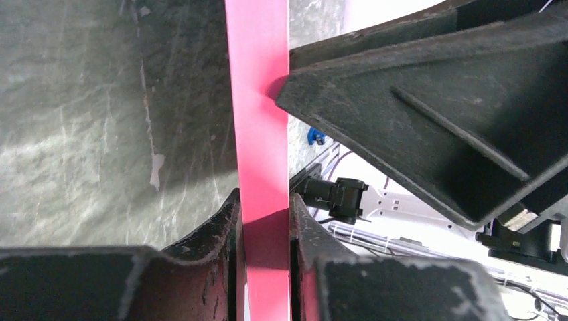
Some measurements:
In this image, the depth of pixel <63, 231> is roughly 200 millimetres.
In camera coordinates, pixel <433, 166> has a depth of 102 millimetres.
The range offset of pixel <222, 133> beyond pixel <21, 68> is 183 millimetres.
Seen from the camera, pixel <280, 269> lies at a depth of 123 millimetres.
From where the picture was taken, pixel <100, 225> is about 224 millimetres away.
